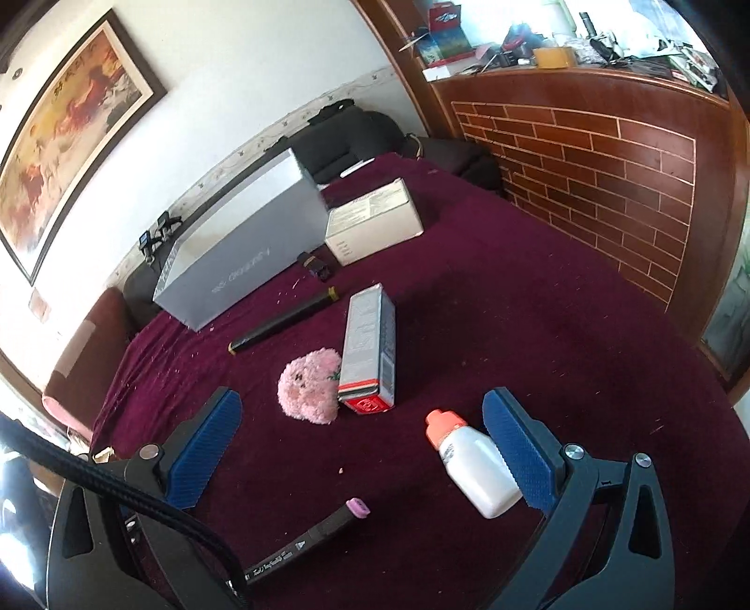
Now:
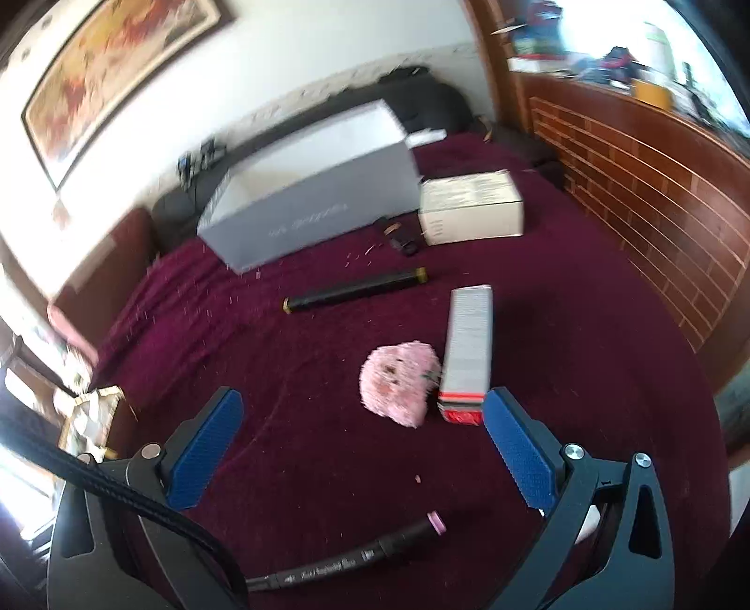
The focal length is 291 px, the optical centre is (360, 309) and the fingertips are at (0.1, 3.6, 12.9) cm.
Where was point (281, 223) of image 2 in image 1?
[219, 277]
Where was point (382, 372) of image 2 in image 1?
[292, 380]
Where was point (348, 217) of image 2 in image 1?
[275, 260]
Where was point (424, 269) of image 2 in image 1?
[334, 287]
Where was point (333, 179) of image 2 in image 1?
[252, 228]
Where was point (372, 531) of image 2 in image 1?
[303, 524]
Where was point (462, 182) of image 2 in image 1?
[364, 200]
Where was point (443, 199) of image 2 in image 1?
[345, 220]
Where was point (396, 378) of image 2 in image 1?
[303, 382]
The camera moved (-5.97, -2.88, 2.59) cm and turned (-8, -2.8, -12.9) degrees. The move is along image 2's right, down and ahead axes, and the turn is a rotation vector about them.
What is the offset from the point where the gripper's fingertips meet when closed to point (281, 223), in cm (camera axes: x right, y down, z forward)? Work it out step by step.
In image 1: (219, 277)
Lens distortion: too large to triangulate
Depth by eye ≈ 33.4 cm
Right of the camera ≈ -9.7 cm
Down from the camera ≈ -10.5 cm
From the fingertips = (right, down, depth) - fingertips = (-9.7, -10.5, 33.4) - (0.1, 3.6, 12.9) = (-9.8, -14.1, 20.5) cm
Is that point where the fingertips would close? no
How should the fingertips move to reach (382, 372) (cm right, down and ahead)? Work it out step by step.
In image 1: (292, 380)
Lens distortion: small
Corrected for the turn = (292, 380) rotated by (8, 2.8, 12.9) degrees = (299, 323)
Disparity in x = 299 - 382 = -83 px
Pixels from centre = 299 - 360 = -61 px
Depth = (focal length * move right - pixels from centre * move ahead) / disparity = (291 * (-5.97) - (-61) * 2.59) / (-83) = (-1737.27 - (-157.99)) / (-83) = -1579.28 / (-83) = 19.0 cm
Right of the camera = (x - centre x) * depth / focal length = (382 - 360) * 19.0 / 291 = 1.4 cm
Down from the camera = (y - centre y) * depth / focal length = (372 - 309) * 19.0 / 291 = 4.1 cm
From the fingertips = (right, down, depth) - fingertips = (1.4, 4.1, 19.0) - (0.1, 3.6, 12.9) = (1.3, 0.5, 6.1) cm
Is that point where the fingertips would close? no
